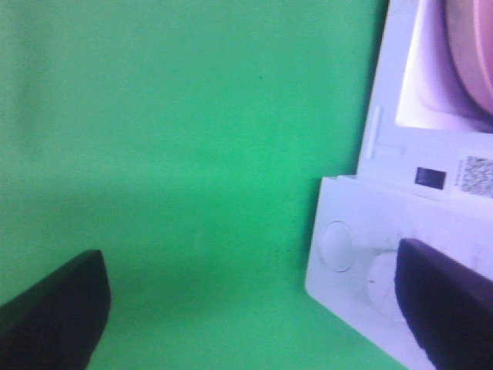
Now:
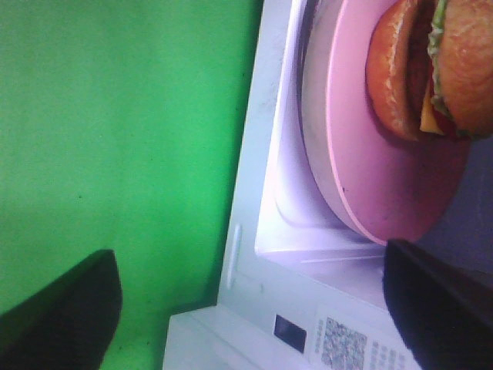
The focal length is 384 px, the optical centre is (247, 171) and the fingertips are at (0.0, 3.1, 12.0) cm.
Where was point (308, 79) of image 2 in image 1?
out of view
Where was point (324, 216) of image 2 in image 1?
[456, 107]
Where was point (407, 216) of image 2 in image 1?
out of view
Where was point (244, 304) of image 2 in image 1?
[386, 168]
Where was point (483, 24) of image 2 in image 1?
out of view
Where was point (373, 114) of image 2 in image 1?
out of view
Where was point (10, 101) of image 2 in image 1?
out of view
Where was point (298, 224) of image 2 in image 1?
[434, 108]
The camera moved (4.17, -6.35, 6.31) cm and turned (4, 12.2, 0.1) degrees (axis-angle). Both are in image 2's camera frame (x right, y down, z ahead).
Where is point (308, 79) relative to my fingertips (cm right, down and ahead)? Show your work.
Same point in image 1: out of view, so can't triangulate
Depth ≈ 21.5 cm
Right of the camera = (x - centre x) × depth / focal length = (308 - 247) × 21.5 / 384 = 3.4 cm
Down from the camera = (y - centre y) × depth / focal length = (79 - 171) × 21.5 / 384 = -5.2 cm
Offset = (right, down, depth) - fingertips = (3.4, -5.2, 21.5) - (0.0, 3.1, 12.0) = (3.4, -8.3, 9.5) cm
Between the fingers? no
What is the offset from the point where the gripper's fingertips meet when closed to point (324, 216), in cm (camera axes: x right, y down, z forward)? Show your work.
Same point in image 1: (456, 107)
Lens distortion: small
Corrected for the turn = (456, 107) rotated by (-4, -12.2, -0.1) degrees = (358, 138)
Shift in y = 138 - 216 = -78 px
Pixels from centre = 138 - 171 = -33 px
Depth = (focal length × move down - pixels from centre × move ahead) / shift = (384 × (-6.35) - (-33) × 6.31) / (-78) = (-2438.4 - (-208.23)) / (-78) = -2230.17 / (-78) = 28.6 cm
Right of the camera = (x - centre x) × depth / focal length = (324 - 247) × 28.6 / 384 = 5.7 cm
Down from the camera = (y - centre y) × depth / focal length = (216 - 171) × 28.6 / 384 = 3.4 cm
Offset = (right, down, depth) - fingertips = (5.7, 3.4, 28.6) - (0.0, 3.1, 12.0) = (5.7, 0.3, 16.6) cm
Between the fingers? no
